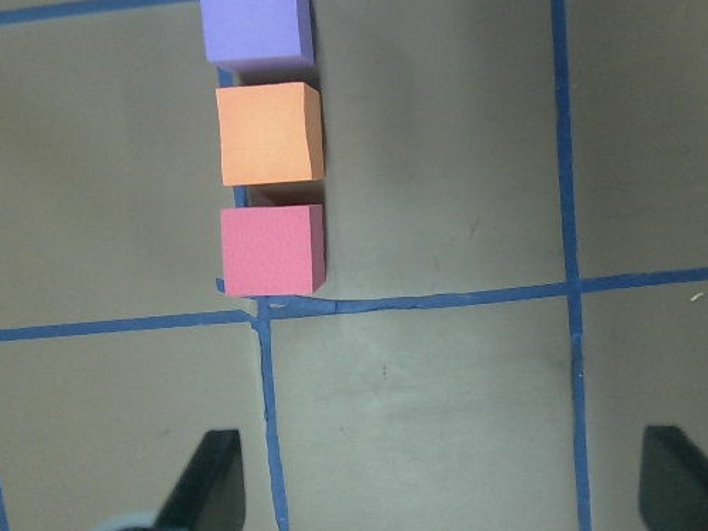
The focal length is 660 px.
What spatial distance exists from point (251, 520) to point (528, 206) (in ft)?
1.09

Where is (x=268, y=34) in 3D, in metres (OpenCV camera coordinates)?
(-0.054, -0.147, 0.428)

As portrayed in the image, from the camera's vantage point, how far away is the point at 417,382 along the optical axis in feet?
1.67

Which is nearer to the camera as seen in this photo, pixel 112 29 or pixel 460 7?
pixel 460 7

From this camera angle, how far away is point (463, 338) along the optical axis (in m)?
0.50

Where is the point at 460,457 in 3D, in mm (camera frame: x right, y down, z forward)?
(83, 151, 514)

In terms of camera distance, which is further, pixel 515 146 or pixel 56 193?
pixel 56 193

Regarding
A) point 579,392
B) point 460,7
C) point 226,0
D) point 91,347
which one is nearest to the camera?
point 226,0

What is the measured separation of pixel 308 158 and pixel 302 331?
0.465 feet

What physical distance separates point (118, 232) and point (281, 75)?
17.4 centimetres

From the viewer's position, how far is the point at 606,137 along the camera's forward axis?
0.47 m

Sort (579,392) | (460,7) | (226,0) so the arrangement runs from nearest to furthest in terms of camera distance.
(226,0) < (460,7) < (579,392)

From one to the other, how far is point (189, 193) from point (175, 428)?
0.19 metres

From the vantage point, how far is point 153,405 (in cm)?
53.6

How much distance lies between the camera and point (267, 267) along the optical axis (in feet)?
1.49

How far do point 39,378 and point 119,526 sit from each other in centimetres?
13.8

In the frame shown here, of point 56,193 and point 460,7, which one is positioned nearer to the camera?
point 460,7

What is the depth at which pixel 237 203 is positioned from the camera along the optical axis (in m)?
0.51

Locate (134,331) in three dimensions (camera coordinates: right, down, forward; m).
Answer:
(-0.171, 0.052, 0.529)

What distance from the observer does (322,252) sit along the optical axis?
49.2cm

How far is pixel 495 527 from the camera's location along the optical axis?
1.705 feet

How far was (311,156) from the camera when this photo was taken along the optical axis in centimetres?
45.0

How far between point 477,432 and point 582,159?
0.724 ft
